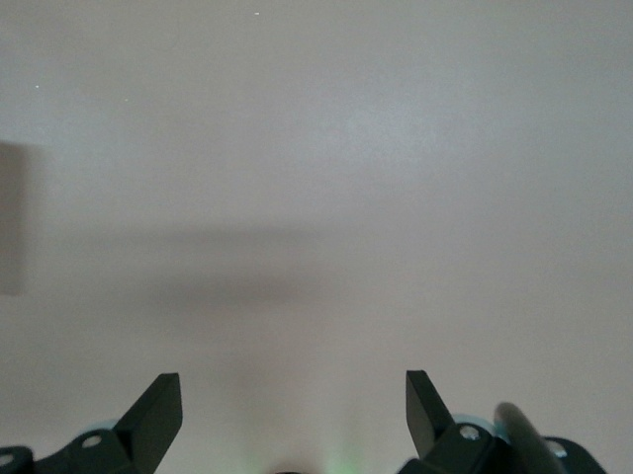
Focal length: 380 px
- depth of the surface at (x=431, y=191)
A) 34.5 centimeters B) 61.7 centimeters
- B
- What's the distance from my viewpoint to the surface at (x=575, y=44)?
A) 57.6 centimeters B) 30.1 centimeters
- A
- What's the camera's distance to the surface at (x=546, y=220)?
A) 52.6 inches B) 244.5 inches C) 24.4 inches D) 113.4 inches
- C
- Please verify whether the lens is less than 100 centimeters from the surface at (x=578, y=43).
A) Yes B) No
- A
